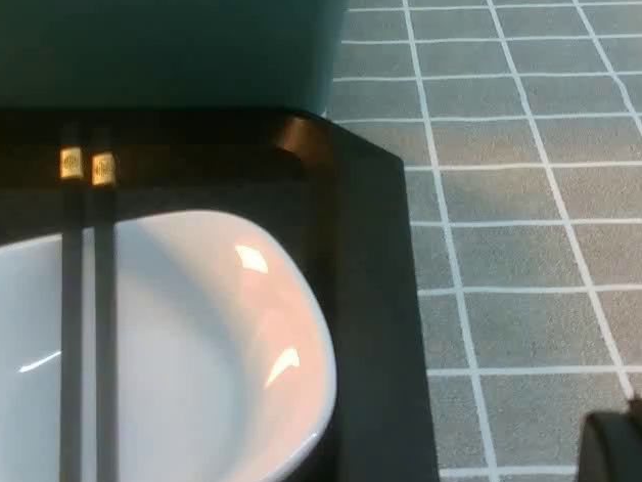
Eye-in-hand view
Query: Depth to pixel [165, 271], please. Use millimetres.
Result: 310 millimetres
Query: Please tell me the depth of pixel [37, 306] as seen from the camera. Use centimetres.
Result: 30.8 centimetres
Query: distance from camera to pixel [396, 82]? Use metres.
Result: 0.475 metres
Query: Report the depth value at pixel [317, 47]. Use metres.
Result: 0.392 metres
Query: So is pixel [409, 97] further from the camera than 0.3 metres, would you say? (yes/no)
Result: Yes
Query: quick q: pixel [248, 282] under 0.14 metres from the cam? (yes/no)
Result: No
